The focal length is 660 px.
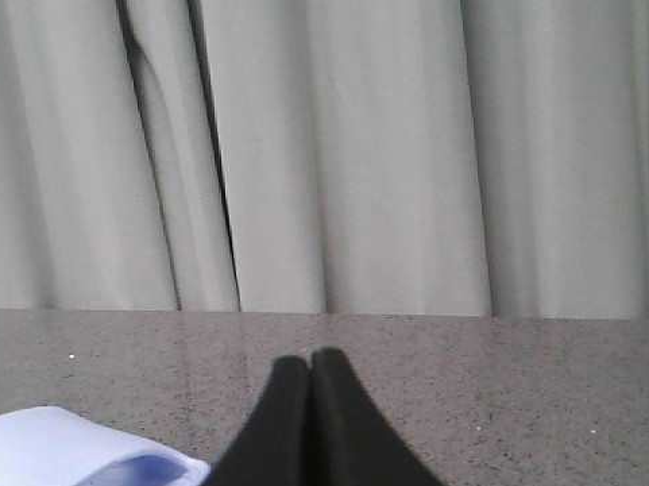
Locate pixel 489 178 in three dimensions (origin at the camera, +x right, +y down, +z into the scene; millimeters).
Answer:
(157, -61, 631)

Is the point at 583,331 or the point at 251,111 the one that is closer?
the point at 583,331

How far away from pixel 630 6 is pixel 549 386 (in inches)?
12.87

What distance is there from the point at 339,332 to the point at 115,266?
11.24 inches

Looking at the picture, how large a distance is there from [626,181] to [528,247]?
0.10 metres

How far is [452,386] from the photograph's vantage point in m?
0.52

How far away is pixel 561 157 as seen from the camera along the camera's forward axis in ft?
1.95

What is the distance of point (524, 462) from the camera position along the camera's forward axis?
42.1 centimetres

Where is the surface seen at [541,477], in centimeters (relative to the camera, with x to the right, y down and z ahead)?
(13.0, 14.0, 40.6)

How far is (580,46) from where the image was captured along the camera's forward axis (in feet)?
1.87

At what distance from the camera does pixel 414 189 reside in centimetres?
64.3

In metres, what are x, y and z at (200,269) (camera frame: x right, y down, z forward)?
(-0.139, 0.029, 0.735)

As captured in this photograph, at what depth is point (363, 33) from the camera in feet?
2.09

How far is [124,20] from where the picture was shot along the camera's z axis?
28.00 inches

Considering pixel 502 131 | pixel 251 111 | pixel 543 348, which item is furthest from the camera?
pixel 251 111

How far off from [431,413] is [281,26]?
38.8 cm

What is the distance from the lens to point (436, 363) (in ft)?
1.85

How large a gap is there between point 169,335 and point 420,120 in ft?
1.09

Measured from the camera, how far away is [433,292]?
66.3cm

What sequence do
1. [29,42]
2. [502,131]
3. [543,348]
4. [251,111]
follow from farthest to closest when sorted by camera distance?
[29,42] > [251,111] > [502,131] > [543,348]

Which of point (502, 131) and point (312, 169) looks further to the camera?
point (312, 169)

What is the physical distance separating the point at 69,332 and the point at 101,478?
450 mm
